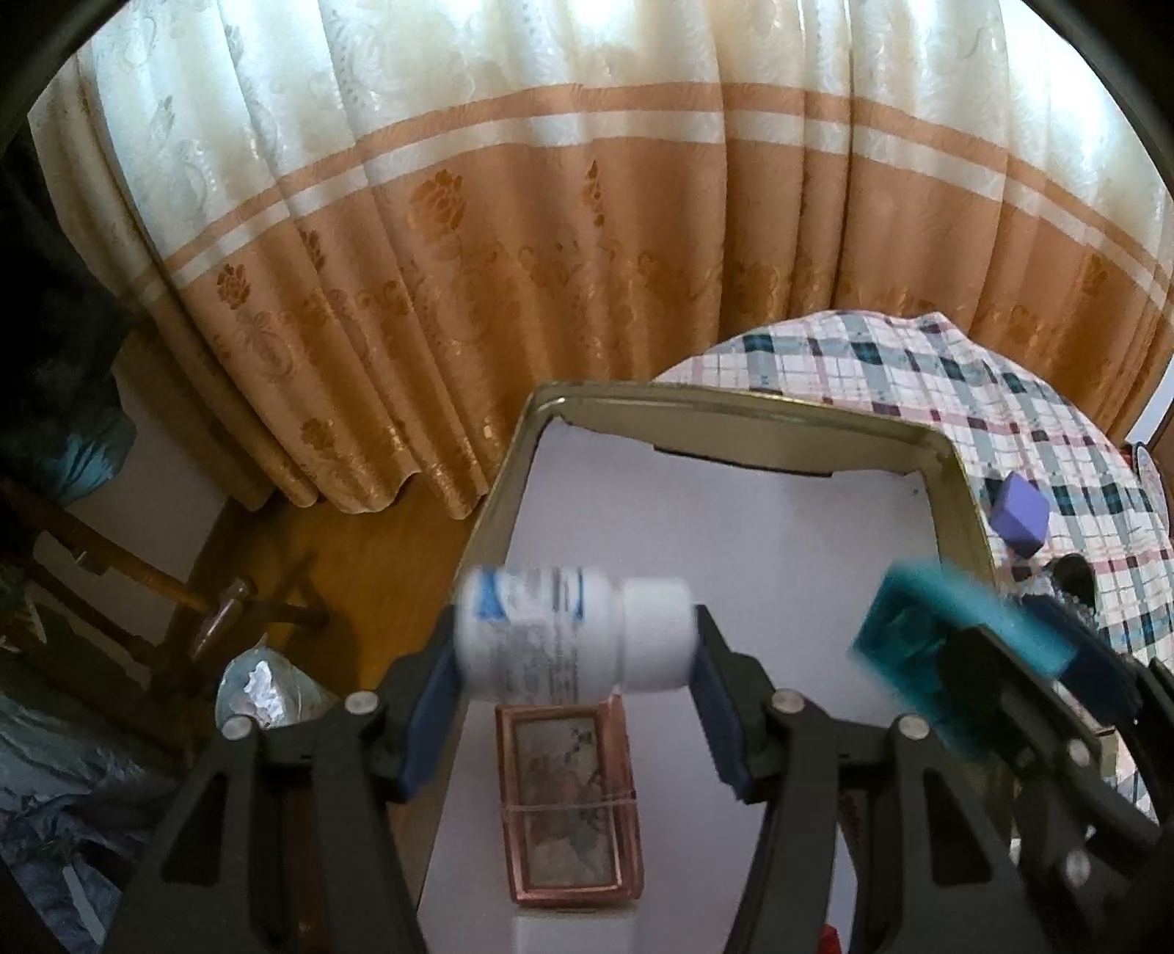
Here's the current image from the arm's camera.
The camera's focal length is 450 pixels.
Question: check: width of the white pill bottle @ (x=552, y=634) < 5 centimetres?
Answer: Yes

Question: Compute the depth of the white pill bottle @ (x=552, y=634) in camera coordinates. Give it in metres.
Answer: 0.090 metres

